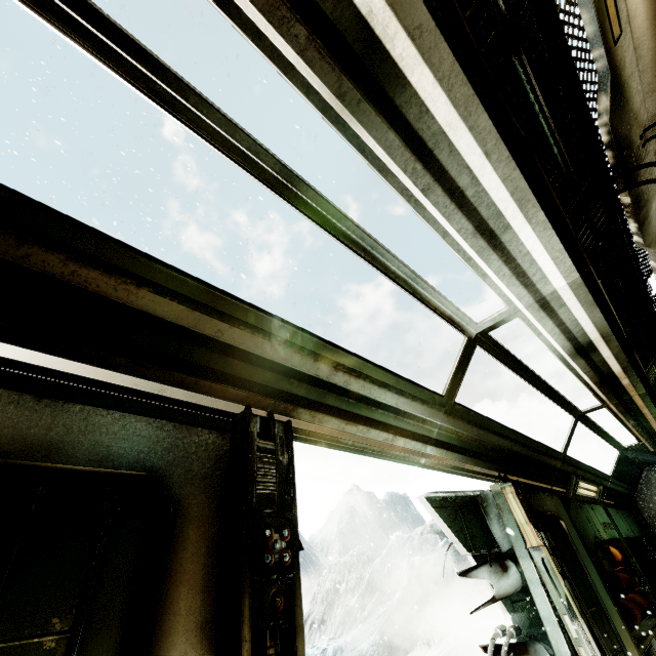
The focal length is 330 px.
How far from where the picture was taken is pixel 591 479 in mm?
6355

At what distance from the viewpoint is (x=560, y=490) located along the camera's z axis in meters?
5.36

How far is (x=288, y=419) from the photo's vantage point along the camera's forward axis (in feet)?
6.19

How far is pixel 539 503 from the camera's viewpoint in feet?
14.4

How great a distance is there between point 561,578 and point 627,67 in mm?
4309

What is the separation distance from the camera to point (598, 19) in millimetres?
1745

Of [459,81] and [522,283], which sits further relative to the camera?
[522,283]

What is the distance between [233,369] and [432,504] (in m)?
3.53

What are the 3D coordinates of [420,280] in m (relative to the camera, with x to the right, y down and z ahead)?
(0.68, -0.35, 2.41)

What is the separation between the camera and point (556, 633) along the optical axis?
10.6 feet

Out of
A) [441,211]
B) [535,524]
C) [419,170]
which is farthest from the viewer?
[535,524]

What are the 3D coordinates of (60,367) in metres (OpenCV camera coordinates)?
(-1.09, 0.16, 1.33)

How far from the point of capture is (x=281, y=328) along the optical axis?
6.16 ft

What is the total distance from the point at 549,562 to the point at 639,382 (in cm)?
277

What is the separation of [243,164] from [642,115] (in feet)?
9.08

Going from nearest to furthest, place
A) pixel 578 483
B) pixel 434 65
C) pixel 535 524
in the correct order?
pixel 434 65 → pixel 535 524 → pixel 578 483

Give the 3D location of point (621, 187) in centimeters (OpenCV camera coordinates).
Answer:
(224, -107, 250)

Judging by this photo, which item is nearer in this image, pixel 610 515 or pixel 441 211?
pixel 441 211

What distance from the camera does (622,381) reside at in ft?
14.3

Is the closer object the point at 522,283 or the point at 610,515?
the point at 522,283

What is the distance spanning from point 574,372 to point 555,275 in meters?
2.08

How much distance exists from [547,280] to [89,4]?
303 centimetres

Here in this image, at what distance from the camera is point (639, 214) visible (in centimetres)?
274
